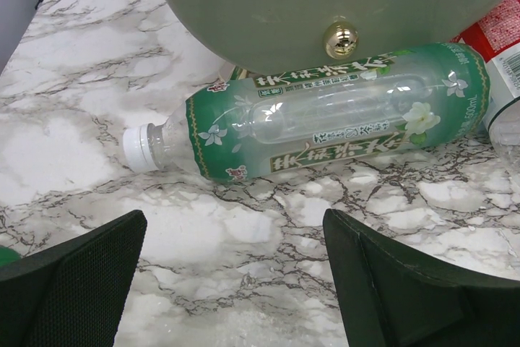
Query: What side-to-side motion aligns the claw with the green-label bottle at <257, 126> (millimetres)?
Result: From here, 13 millimetres to the right.
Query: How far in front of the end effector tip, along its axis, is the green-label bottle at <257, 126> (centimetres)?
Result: 5.2 centimetres in the pointing direction.
